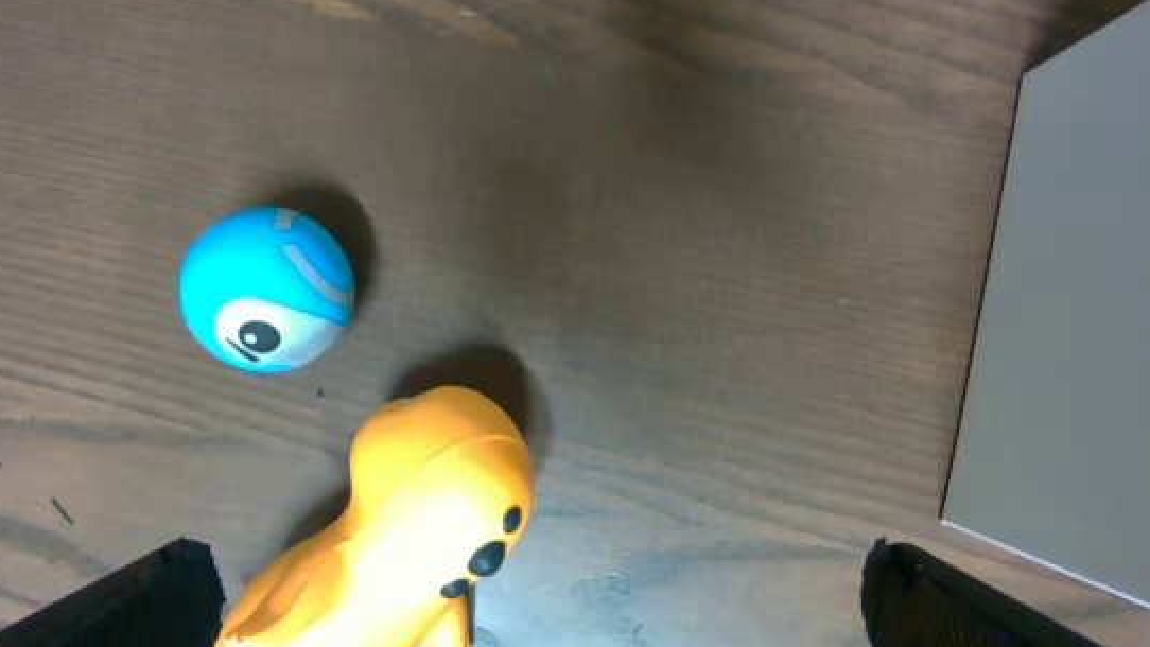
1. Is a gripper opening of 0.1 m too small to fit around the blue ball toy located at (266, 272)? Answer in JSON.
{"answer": false}
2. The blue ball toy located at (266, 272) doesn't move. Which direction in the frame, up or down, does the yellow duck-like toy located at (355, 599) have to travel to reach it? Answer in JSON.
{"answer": "up"}
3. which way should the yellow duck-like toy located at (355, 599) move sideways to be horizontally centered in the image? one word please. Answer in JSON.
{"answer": "right"}
